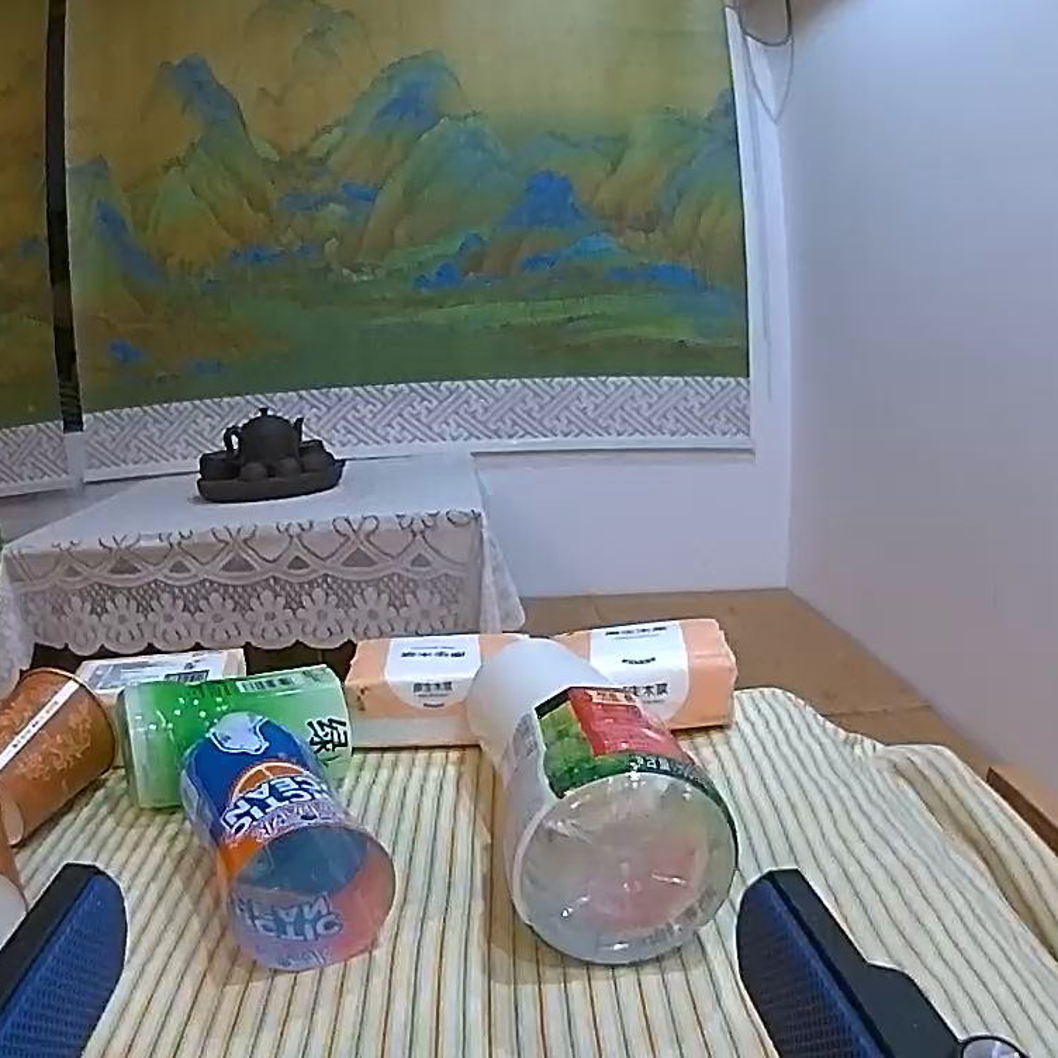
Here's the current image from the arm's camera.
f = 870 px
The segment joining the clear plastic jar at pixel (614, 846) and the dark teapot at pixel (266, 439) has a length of 1.22 m.
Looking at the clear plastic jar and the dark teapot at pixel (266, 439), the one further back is the dark teapot.
